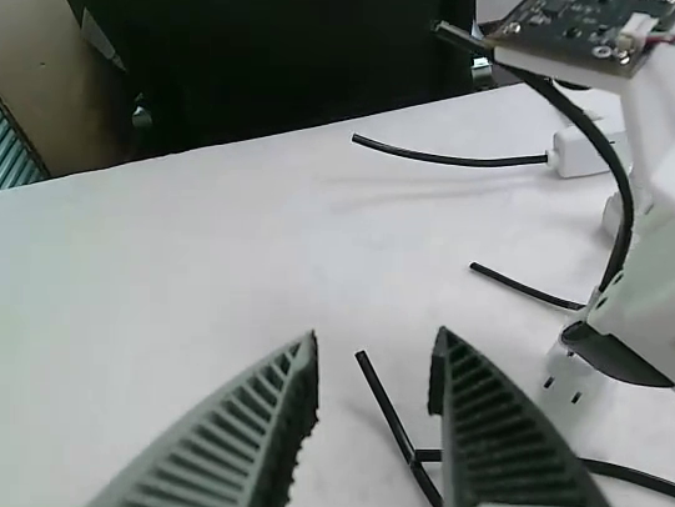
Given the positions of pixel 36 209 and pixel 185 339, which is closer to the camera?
pixel 185 339

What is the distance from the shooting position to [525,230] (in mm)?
336

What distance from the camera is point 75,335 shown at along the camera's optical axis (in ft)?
1.091

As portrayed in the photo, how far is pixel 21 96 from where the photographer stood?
1.055m

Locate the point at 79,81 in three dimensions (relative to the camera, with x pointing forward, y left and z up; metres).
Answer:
(1.246, 0.565, 0.376)

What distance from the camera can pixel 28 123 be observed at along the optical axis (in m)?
1.060

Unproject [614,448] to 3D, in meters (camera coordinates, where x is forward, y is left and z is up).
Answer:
(0.231, -0.113, -0.080)

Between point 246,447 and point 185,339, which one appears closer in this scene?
point 246,447

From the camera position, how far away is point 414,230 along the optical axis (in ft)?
1.159

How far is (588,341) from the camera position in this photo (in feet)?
0.648

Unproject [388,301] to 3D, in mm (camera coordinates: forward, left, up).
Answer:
(311, -28, -27)

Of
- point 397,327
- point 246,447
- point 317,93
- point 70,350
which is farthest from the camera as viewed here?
point 317,93

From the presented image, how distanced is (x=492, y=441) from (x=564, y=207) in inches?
10.99

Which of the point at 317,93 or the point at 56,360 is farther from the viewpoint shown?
the point at 317,93

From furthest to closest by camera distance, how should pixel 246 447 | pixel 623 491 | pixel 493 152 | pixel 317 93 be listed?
1. pixel 317 93
2. pixel 493 152
3. pixel 623 491
4. pixel 246 447

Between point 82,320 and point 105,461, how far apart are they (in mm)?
104

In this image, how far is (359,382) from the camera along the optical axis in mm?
274

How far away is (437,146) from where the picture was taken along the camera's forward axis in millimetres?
420

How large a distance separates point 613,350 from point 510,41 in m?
0.107

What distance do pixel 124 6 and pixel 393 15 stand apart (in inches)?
12.11

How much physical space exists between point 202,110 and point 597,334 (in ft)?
2.157

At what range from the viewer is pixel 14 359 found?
1.072ft

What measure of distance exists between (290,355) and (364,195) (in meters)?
0.281
